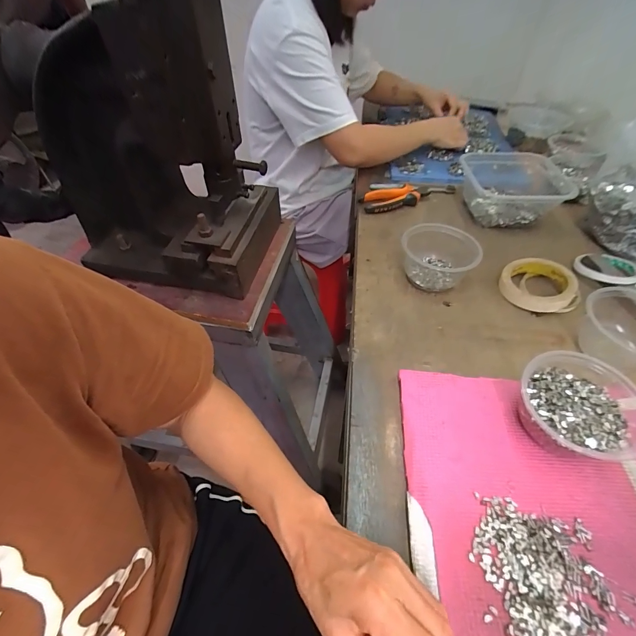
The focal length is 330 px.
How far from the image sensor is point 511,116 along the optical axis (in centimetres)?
89.2

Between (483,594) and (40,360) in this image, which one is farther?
(483,594)

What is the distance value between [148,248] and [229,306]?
0.578 ft

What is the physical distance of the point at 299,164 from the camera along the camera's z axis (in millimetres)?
830

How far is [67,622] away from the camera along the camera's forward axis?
21.5 centimetres

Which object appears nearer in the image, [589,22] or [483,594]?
[483,594]

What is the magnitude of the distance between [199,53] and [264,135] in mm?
464

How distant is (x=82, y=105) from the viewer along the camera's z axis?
1.404ft

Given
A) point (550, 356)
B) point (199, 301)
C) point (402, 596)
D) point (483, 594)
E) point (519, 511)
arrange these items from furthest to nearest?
point (199, 301), point (550, 356), point (519, 511), point (483, 594), point (402, 596)

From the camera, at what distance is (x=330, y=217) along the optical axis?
924 mm

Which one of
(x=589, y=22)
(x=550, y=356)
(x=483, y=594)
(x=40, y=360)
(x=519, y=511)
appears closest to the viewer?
(x=40, y=360)

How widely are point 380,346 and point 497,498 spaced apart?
210 millimetres

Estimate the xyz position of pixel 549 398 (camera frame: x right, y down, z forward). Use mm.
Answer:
(237, 83, 343)

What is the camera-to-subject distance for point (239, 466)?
31.7 centimetres

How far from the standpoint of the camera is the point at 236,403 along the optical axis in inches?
14.69

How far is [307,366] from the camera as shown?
3.990 ft

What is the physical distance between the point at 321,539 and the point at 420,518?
0.10 m

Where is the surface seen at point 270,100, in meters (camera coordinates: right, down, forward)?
(-0.100, -0.463, 0.713)

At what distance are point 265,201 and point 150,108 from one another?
0.24 m

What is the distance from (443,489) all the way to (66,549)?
30.7 centimetres

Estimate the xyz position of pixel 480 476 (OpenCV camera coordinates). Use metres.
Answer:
(0.163, 0.160, 0.337)

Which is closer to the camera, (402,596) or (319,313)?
(402,596)

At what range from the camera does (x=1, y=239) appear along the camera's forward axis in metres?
0.20
